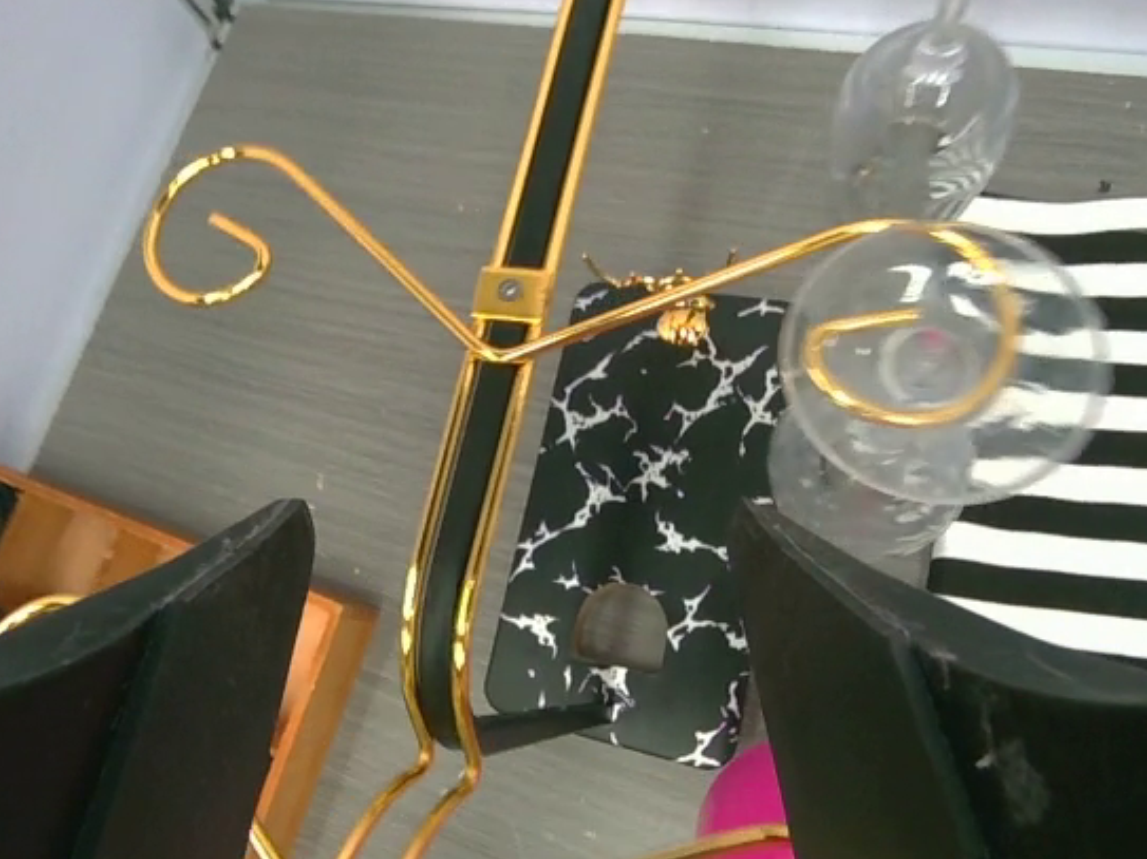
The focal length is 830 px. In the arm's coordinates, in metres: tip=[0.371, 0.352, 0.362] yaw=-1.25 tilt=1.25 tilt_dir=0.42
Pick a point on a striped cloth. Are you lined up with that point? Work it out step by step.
Striped cloth: at (1097, 560)
Where the gripper would land if it went straight down: (691, 661)
Error right in the image ≈ 0.204 m
Error up in the image ≈ 0.045 m
Image right, in the arm's axes = (cos(yaw), sin(yaw)) = (cos(-1.25), sin(-1.25)) = (0.315, -0.949)
Image up, in the arm's axes = (-sin(yaw), cos(yaw)) = (0.949, 0.315)
Move = error right × image right + error up × image up = 0.204 × (0.315, -0.949) + 0.045 × (0.949, 0.315) = (0.107, -0.179) m
Target = tip + move = (0.371, 0.352) + (0.107, -0.179) = (0.478, 0.173) m
Length of the move = √(0.107² + (-0.179)²) = 0.209 m
Lined up (within 0.02 m)? 0.209 ≥ 0.02, so no
